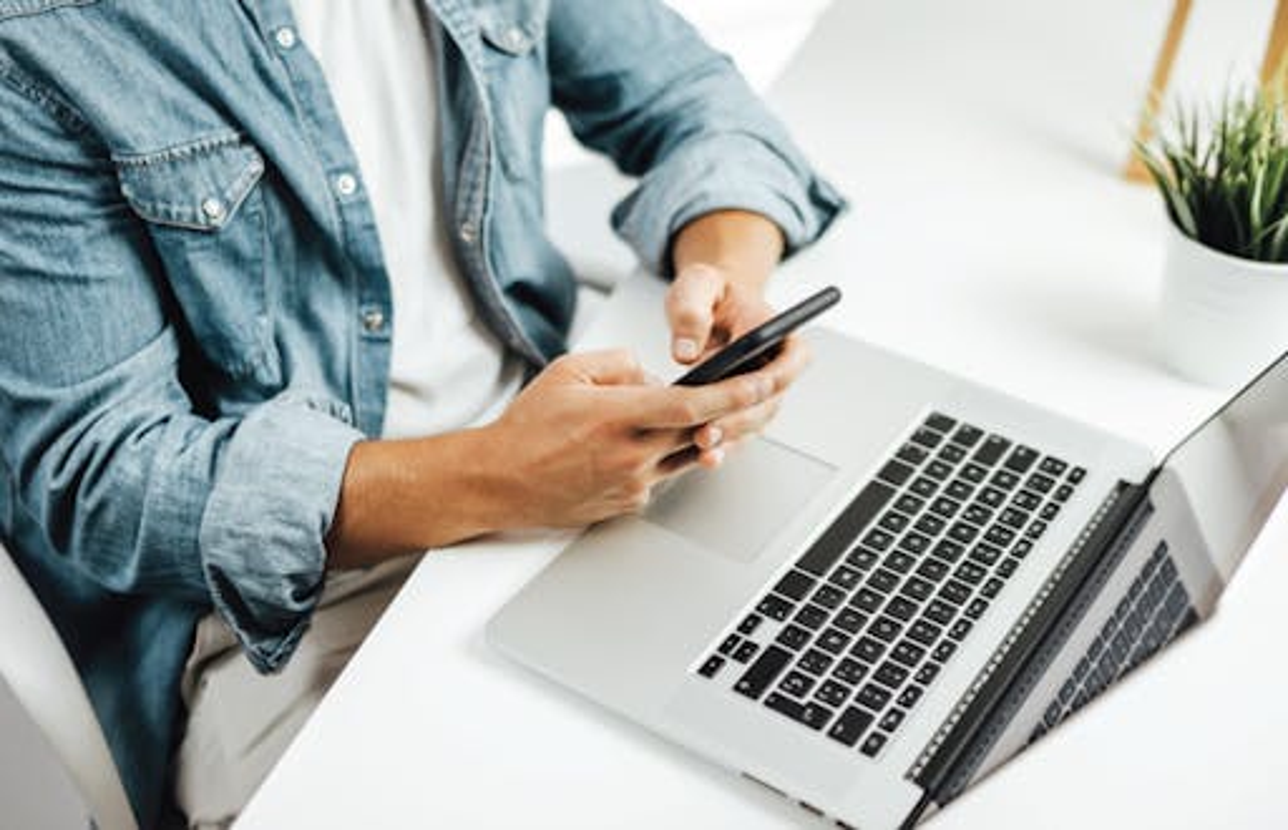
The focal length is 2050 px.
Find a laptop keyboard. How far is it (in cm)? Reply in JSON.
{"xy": [894, 584], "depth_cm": 130.7}
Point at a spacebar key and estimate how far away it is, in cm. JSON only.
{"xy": [846, 529], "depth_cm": 134.9}
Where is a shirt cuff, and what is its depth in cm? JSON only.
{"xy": [275, 521], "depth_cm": 132.1}
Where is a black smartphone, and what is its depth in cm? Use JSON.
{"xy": [758, 343], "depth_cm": 130.7}
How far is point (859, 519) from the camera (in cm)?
135.8
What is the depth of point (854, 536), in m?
1.34
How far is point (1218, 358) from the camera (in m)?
1.47
